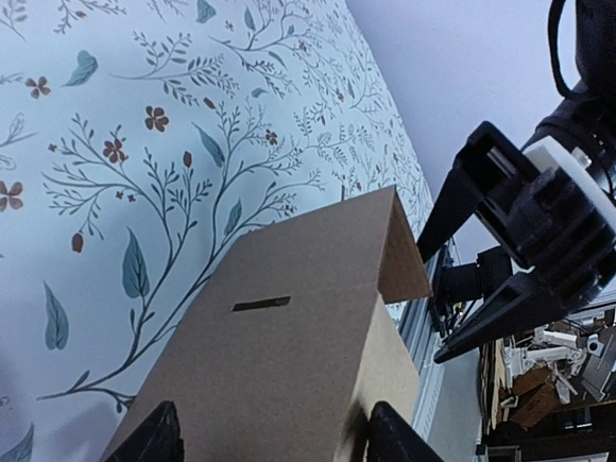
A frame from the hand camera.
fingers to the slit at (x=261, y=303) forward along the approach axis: 0.059 m
